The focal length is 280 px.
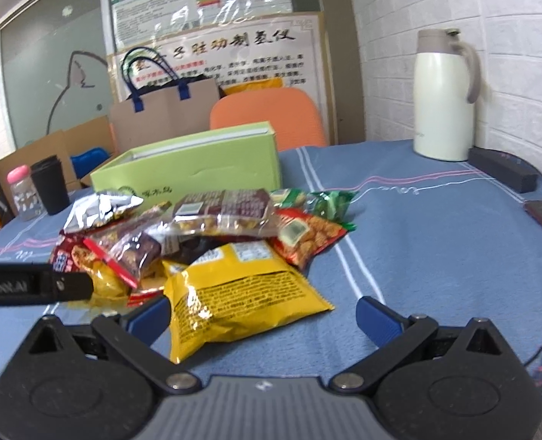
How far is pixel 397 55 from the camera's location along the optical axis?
28.53 inches

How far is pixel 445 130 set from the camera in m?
0.442

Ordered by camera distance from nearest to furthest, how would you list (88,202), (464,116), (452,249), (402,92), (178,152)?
(452,249)
(88,202)
(178,152)
(464,116)
(402,92)

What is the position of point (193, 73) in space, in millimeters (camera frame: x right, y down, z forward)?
(-332, -640, 1085)

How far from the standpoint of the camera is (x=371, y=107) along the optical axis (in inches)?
42.25

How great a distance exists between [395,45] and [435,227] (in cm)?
75.6

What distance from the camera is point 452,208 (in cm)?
30.2

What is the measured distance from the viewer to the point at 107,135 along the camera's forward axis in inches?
35.87

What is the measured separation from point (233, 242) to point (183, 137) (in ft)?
1.136

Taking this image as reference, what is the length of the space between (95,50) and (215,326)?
1.466 m

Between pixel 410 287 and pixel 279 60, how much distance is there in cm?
113.1

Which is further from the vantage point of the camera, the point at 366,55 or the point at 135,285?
the point at 366,55

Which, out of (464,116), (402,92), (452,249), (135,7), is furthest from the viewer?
(135,7)

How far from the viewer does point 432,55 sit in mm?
399

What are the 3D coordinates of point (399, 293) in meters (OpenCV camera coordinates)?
(0.099, 0.056, 0.197)

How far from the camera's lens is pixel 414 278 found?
0.209 metres

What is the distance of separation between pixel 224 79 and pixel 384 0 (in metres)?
0.728

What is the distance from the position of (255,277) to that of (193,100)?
90.6 cm

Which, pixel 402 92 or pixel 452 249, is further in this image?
pixel 402 92

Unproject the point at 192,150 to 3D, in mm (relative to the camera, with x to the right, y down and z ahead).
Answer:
(-105, -94, 363)

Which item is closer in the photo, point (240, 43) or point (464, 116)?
point (464, 116)

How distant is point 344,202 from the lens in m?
0.297

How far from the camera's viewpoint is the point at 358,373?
0.193ft
